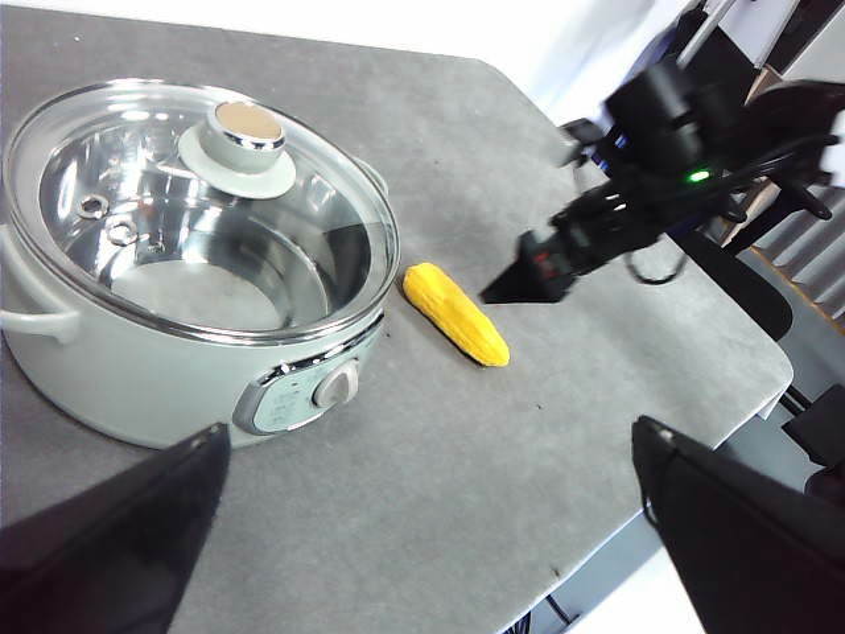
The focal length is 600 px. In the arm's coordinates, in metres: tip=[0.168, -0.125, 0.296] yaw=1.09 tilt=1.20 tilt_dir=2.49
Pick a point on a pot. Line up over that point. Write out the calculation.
Pot: at (185, 342)
Where the gripper would land: below the picture
Offset right in the picture ≈ -0.071 m
Offset up in the picture ≈ 0.138 m
Picture right, in the arm's axes = (cos(yaw), sin(yaw)) = (cos(1.09), sin(1.09)) = (0.462, 0.887)
Picture up, in the arm's axes = (-sin(yaw), cos(yaw)) = (-0.887, 0.462)
Move = offset right * picture right + offset up * picture up = -0.071 * (0.462, 0.887) + 0.138 * (-0.887, 0.462) = (-0.155, 0.001) m
Goal = tip + move = (0.168, -0.125) + (-0.155, 0.001) = (0.013, -0.124) m
Length of the move = sqrt((-0.155)^2 + 0.001^2) = 0.155 m
Already lined up (within 0.02 m)? 0.155 >= 0.02, so no
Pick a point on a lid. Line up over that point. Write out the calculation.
Lid: at (198, 213)
Where the gripper would land: below the picture
Offset right in the picture ≈ -0.104 m
Offset up in the picture ≈ 0.320 m
Picture right, in the arm's axes = (cos(yaw), sin(yaw)) = (cos(1.09), sin(1.09)) = (0.462, 0.887)
Picture up, in the arm's axes = (-sin(yaw), cos(yaw)) = (-0.887, 0.462)
Move = offset right * picture right + offset up * picture up = -0.104 * (0.462, 0.887) + 0.320 * (-0.887, 0.462) = (-0.332, 0.056) m
Goal = tip + move = (0.168, -0.125) + (-0.332, 0.056) = (-0.164, -0.069) m
Length of the move = sqrt((-0.332)^2 + 0.056^2) = 0.337 m
Already lined up (within 0.02 m)? 0.337 >= 0.02, so no
